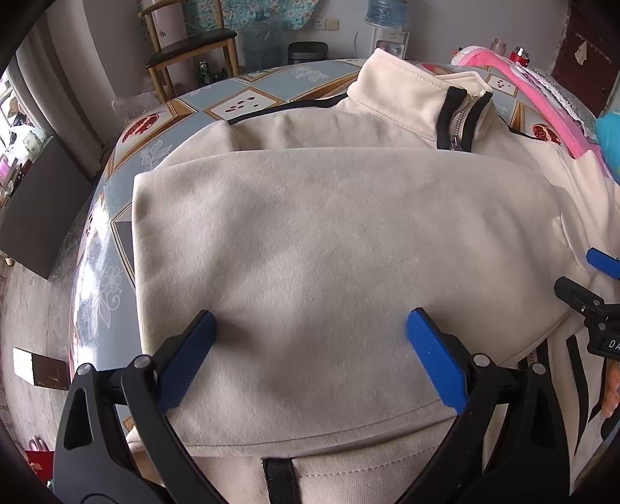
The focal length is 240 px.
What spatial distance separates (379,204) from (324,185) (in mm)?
34

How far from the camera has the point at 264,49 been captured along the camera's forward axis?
1049mm

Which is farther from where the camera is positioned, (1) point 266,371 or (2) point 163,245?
(2) point 163,245

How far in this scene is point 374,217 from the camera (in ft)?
0.42

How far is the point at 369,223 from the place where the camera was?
0.13 metres

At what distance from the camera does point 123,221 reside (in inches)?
5.84

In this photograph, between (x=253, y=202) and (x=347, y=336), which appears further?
(x=253, y=202)

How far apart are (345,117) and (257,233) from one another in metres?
0.13

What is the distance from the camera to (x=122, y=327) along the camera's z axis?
111mm

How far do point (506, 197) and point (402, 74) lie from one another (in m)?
0.13

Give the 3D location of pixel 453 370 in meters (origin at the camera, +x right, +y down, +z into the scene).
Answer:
(0.048, 0.042, 0.063)

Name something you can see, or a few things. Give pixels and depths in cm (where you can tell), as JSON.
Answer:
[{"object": "wooden chair", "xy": [193, 42]}, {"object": "cream jacket", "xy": [341, 240], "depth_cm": 12.3}, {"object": "table", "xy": [248, 101], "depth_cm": 21.9}]

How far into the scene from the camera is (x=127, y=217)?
5.91 inches

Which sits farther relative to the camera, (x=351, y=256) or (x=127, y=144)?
(x=127, y=144)

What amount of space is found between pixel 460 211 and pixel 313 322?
116mm

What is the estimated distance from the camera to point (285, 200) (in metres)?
0.13

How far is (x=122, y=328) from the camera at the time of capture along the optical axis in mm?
111

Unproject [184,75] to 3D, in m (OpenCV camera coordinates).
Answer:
(-0.786, -1.063, 1.030)
